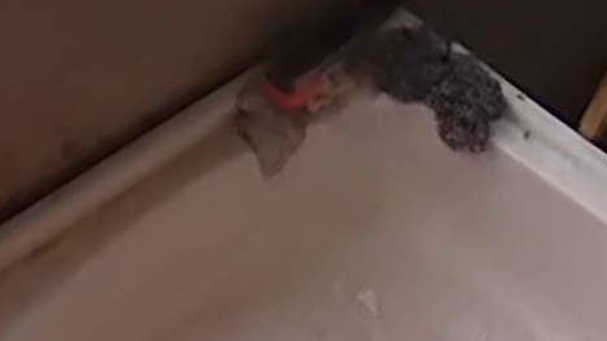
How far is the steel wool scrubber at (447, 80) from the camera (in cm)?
83.4
